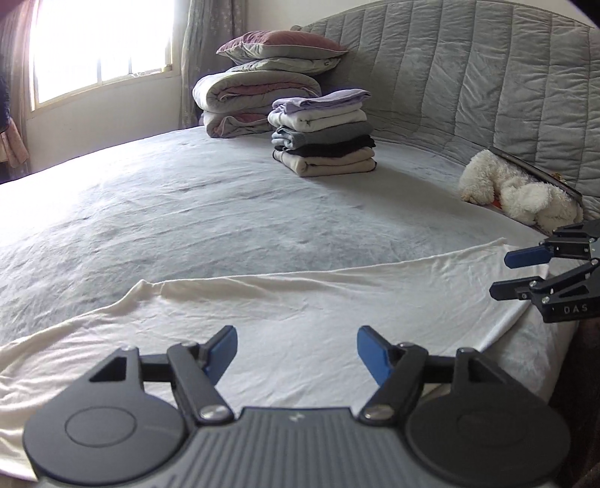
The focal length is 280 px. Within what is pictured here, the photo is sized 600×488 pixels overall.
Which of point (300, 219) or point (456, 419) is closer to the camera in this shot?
point (456, 419)

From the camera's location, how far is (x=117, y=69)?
170.7cm

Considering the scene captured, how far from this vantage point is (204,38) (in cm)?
175.0

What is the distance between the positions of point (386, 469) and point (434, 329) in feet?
0.69

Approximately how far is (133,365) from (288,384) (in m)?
0.13

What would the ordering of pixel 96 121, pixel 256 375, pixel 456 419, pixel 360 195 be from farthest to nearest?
pixel 96 121
pixel 360 195
pixel 256 375
pixel 456 419

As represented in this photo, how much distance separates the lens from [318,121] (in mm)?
536

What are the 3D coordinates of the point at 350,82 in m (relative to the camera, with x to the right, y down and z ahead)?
(0.239, -0.804, 1.040)

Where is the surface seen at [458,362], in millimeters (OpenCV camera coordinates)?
(55, 33, 79)

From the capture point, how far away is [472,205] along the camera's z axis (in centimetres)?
46.9

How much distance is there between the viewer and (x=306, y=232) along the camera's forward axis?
0.37 meters

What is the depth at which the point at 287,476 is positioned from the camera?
41 mm

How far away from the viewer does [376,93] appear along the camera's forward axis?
0.93m

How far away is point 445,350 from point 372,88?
1.09 meters

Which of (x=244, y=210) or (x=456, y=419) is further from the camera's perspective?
(x=244, y=210)

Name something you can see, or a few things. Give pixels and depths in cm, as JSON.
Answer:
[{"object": "quilted grey headboard", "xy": [468, 75], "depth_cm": 60.2}, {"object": "pillow", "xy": [275, 65], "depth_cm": 95.6}, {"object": "cream-white garment", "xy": [284, 319], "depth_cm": 23.6}, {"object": "white plush toy", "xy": [517, 191], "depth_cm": 43.2}]

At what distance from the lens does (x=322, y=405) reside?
0.17 metres

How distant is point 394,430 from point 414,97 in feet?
3.43
